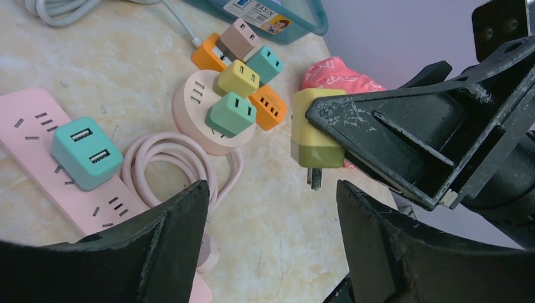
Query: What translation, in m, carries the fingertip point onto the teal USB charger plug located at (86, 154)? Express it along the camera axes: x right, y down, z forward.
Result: (-0.122, -0.017, 0.028)
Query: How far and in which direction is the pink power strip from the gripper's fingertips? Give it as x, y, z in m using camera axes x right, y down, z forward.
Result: (-0.135, 0.025, 0.060)
